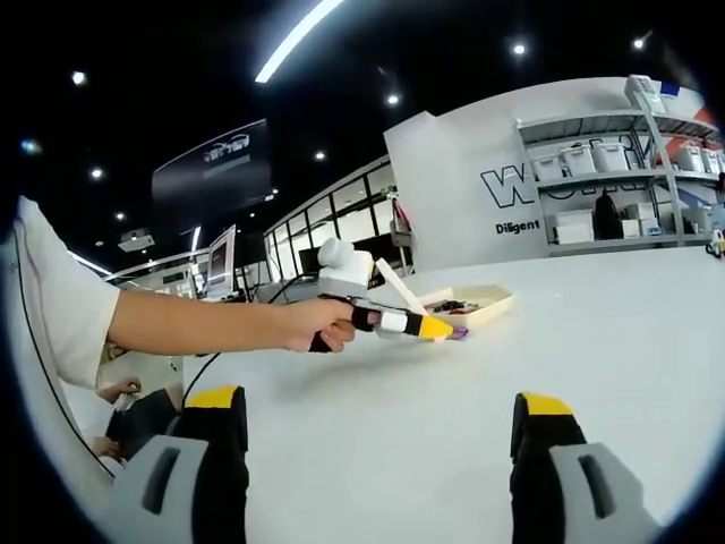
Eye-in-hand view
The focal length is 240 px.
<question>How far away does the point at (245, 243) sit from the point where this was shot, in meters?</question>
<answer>2.402</answer>
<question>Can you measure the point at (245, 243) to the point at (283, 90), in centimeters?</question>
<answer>179.2</answer>
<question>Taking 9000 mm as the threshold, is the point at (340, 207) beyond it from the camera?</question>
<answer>No</answer>
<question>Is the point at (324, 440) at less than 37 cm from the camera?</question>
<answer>Yes</answer>
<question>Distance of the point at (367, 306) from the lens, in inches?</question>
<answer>11.4</answer>
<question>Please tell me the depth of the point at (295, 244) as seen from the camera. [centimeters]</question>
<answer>521.8</answer>
